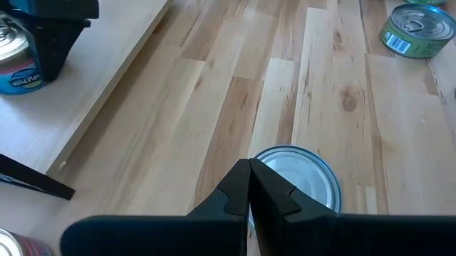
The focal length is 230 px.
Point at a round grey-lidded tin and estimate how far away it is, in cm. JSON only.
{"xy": [295, 163], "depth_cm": 20.9}
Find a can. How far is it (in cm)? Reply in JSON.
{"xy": [417, 34], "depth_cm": 31.2}
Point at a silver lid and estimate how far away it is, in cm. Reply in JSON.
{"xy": [422, 20], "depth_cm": 32.8}
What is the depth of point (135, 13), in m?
0.320
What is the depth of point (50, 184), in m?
0.198
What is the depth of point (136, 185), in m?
0.232
